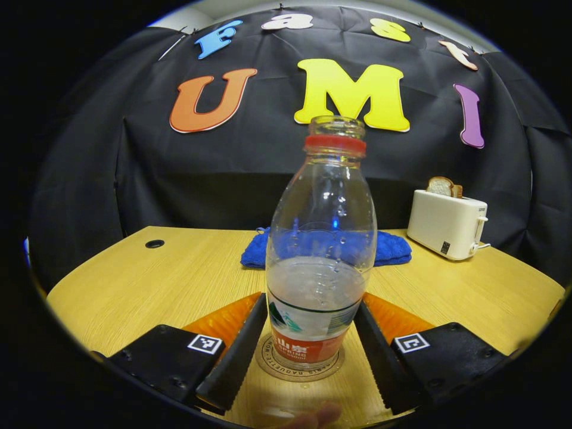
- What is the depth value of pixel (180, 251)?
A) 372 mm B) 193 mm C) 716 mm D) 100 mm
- A
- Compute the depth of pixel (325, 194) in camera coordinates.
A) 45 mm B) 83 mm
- B
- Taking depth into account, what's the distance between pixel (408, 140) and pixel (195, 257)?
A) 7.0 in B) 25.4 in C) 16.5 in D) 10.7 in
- B
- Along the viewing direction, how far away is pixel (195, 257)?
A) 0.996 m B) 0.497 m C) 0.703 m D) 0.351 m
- D
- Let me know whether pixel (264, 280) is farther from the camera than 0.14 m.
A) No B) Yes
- B
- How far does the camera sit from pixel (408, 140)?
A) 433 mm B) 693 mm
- A
